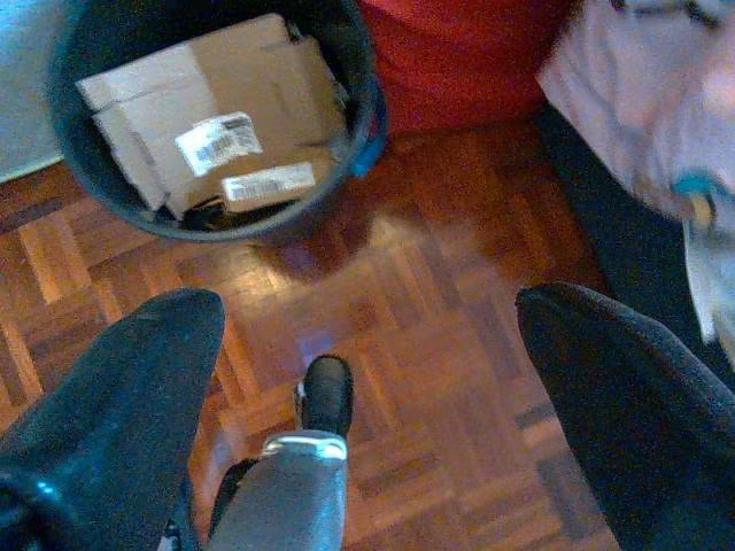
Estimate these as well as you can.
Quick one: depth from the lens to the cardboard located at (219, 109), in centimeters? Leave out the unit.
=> 49.2
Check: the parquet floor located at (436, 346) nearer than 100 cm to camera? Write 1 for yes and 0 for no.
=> 1
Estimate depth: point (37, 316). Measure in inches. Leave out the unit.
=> 28.7
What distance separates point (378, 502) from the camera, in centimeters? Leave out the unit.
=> 67.2
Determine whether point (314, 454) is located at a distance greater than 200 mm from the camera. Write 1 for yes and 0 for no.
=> 1
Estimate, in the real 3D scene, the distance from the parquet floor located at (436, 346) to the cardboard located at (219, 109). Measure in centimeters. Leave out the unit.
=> 42.8
